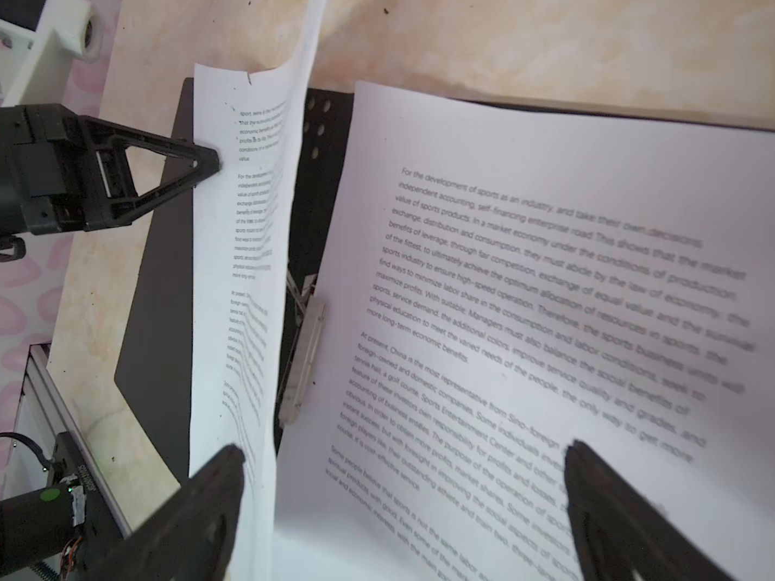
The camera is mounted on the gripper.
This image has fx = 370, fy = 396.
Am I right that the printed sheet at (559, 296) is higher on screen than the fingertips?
Yes

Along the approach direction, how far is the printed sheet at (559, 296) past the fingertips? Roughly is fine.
61 millimetres

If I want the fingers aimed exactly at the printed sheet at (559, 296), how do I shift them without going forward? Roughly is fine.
Right: 65 millimetres, up: 9 millimetres

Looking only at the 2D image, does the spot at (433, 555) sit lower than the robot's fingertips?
Yes

